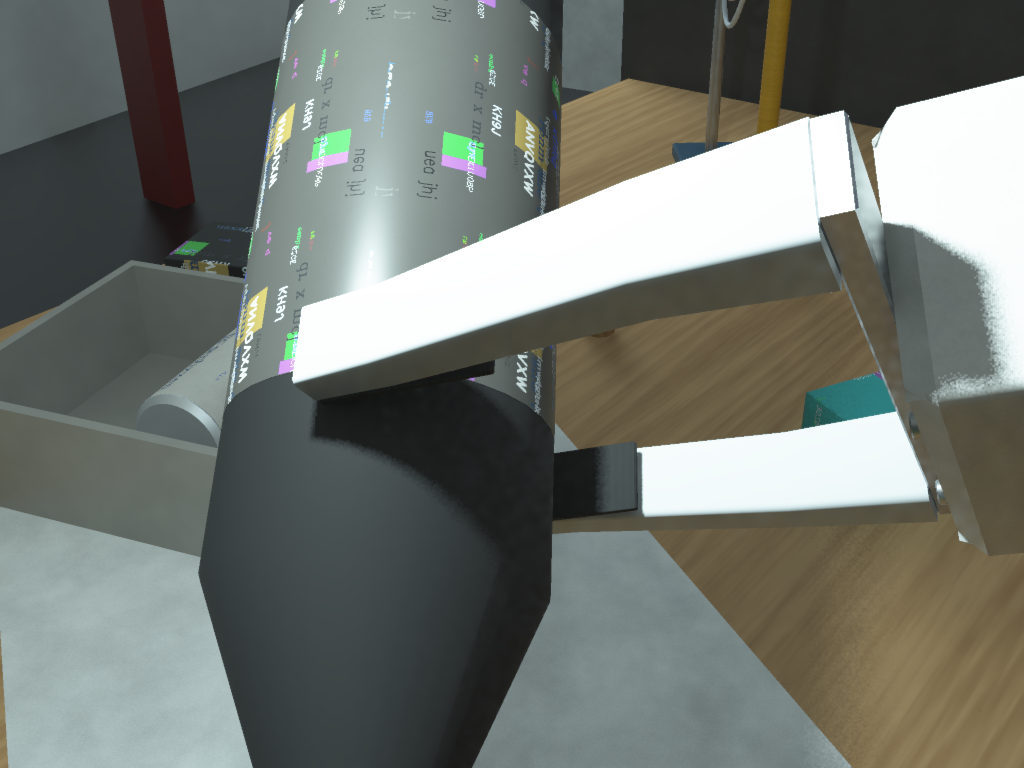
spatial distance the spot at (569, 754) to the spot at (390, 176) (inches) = 14.2
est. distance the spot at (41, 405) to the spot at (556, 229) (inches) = 26.0
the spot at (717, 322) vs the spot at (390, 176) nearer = spot at (390, 176)
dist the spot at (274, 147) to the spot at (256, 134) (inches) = 132.5
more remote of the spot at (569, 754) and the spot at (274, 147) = spot at (569, 754)
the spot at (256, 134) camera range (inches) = 137.4
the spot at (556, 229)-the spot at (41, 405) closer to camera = spot at (556, 229)
